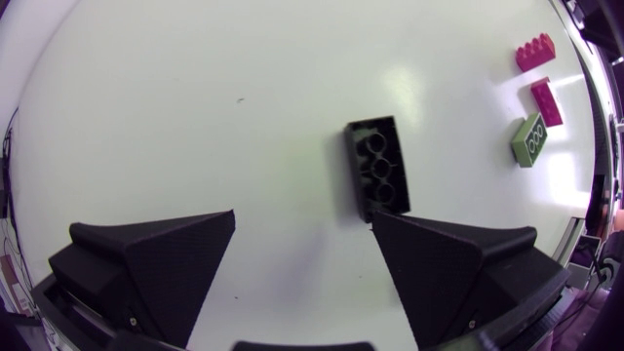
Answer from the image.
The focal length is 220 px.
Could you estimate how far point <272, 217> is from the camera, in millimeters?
Approximately 151 mm.
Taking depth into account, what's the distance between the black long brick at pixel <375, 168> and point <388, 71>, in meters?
It comes to 0.081 m.
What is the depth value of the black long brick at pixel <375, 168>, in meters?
Somewhere near 0.132 m.
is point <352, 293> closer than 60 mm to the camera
No
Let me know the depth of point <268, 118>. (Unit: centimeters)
Its depth is about 15.5 cm.
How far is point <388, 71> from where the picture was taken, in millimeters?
Estimated at 155 mm.
